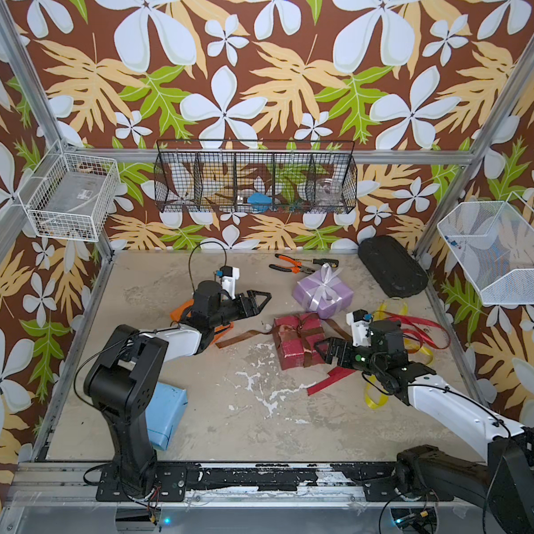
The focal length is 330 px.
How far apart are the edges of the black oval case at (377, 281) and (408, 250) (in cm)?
17.5
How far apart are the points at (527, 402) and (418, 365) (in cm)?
37.2
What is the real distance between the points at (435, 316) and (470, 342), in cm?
12.1
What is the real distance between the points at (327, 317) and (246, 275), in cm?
32.5
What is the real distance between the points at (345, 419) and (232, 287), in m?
0.46
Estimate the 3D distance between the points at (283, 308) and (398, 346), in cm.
44.9
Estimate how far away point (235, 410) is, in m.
0.87
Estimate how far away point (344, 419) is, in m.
0.86
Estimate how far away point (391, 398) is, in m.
0.89
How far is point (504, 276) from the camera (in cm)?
68.9
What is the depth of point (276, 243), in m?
1.25
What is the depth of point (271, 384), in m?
0.91
